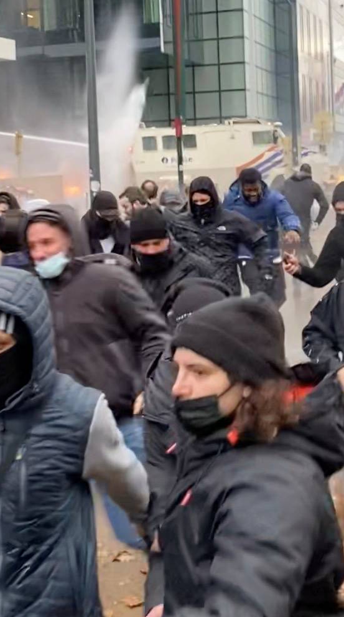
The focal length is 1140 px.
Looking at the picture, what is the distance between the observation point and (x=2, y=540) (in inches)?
109

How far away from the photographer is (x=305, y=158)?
45282 mm

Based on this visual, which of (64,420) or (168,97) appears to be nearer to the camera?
(64,420)

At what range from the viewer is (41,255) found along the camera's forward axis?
5018 millimetres

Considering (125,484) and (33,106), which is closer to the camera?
(125,484)

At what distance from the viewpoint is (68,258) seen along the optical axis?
16.5ft

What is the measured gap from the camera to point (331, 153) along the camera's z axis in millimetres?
64211

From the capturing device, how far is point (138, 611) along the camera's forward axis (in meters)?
5.53

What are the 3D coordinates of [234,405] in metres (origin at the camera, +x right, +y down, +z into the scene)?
(0.12, 0.18, 2.23)

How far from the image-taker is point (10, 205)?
36.4 feet

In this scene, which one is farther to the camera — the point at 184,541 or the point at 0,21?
the point at 0,21

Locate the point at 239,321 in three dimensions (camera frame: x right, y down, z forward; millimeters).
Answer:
(134, 24, 2274)

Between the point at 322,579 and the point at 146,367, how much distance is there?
2721mm

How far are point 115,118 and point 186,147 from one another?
14345 millimetres

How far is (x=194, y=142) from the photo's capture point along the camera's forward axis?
1442 inches

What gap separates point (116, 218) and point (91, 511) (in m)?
7.00

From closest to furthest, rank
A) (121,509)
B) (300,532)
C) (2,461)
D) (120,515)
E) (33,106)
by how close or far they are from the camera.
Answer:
(300,532) < (2,461) < (121,509) < (120,515) < (33,106)

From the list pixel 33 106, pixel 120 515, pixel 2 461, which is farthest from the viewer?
pixel 33 106

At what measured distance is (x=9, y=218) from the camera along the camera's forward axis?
6.85 meters

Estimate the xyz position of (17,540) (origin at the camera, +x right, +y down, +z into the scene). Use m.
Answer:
(-0.37, 0.54, 2.77)

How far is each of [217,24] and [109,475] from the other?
172 feet

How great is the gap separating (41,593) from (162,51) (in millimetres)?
48129

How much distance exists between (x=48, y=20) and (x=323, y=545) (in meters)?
50.1
